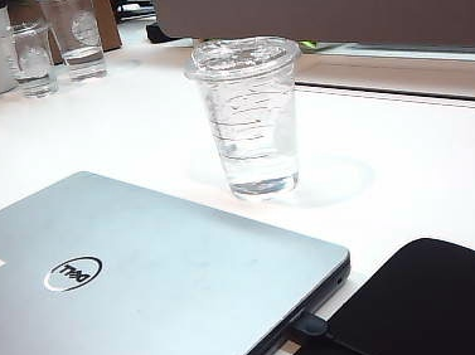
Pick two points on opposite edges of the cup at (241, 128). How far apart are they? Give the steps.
Real size ≈ 13.6 cm
Endpoints: (241, 198), (242, 39)
Apparent size = √((242 − 241)² + (198 − 39)²) = 159 px
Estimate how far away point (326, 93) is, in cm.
71.6
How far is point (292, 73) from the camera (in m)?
0.455
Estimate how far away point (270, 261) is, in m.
0.376
